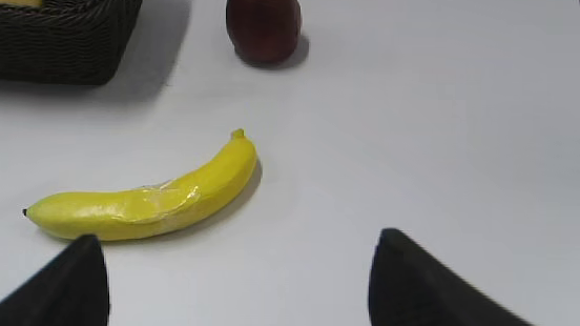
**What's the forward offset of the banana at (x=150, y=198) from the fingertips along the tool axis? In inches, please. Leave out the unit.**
8.9

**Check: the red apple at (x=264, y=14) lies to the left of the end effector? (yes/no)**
no

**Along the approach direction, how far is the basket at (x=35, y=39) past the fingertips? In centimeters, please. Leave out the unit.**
33.7

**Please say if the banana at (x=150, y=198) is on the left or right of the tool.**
left

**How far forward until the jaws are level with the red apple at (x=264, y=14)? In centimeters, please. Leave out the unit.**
36.6

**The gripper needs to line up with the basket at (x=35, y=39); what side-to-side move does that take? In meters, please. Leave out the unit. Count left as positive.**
+0.163

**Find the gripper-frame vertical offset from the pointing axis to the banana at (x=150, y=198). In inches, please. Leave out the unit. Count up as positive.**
-3.9

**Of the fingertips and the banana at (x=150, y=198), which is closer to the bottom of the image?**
the fingertips

